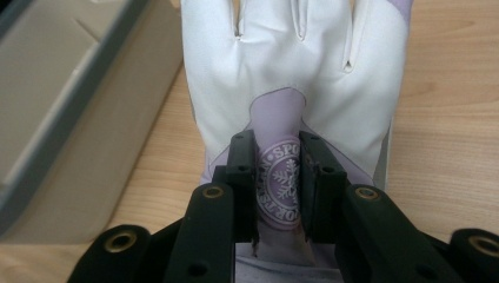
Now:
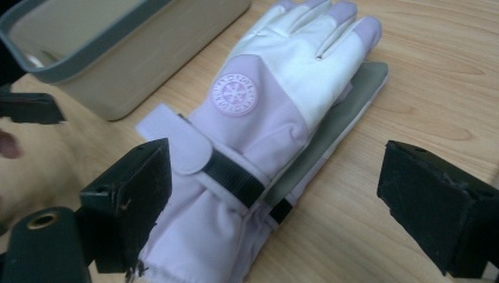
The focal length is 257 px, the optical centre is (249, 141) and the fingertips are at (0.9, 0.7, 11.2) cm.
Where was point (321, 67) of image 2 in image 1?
[355, 82]
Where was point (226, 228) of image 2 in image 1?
out of view
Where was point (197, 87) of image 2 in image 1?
[179, 155]
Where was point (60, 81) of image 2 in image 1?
[6, 232]
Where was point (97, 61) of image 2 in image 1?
[46, 184]
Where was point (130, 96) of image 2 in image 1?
[103, 201]
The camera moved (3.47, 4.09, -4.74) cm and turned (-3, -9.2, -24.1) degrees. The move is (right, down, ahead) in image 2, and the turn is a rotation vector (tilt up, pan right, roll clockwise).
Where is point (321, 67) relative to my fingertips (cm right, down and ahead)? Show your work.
Match in image 1: (355, 82)
Lens distortion: small
With the camera's turn undone = (355, 82) rotated by (3, 9.2, 24.1) degrees = (427, 125)
Parallax in x = 427 - 321 = 106 px
Pixels from centre = 427 - 249 = 178 px
Depth = (focal length * move right - pixels from centre * move ahead) / parallax = (257 * 3.47 - 178 * (-4.74)) / 106 = (891.79 - (-843.72)) / 106 = 1735.51 / 106 = 16.4 cm
Right of the camera = (x - centre x) * depth / focal length = (321 - 249) * 16.4 / 257 = 4.6 cm
Down from the camera = (y - centre y) * depth / focal length = (67 - 141) * 16.4 / 257 = -4.7 cm
Offset = (right, down, depth) - fingertips = (4.6, -4.7, 16.4) - (0.9, 0.7, 11.2) = (3.7, -5.4, 5.2) cm
Between the fingers? no
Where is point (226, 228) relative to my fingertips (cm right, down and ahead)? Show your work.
Match in image 1: out of view, so can't triangulate
Estimated depth: about 14.5 cm
Right of the camera = (x - centre x) * depth / focal length = (226 - 249) * 14.5 / 257 = -1.3 cm
Down from the camera = (y - centre y) * depth / focal length = (228 - 141) * 14.5 / 257 = 4.9 cm
Offset = (right, down, depth) - fingertips = (-1.3, 4.9, 14.5) - (0.9, 0.7, 11.2) = (-2.2, 4.2, 3.3) cm
Between the fingers? no
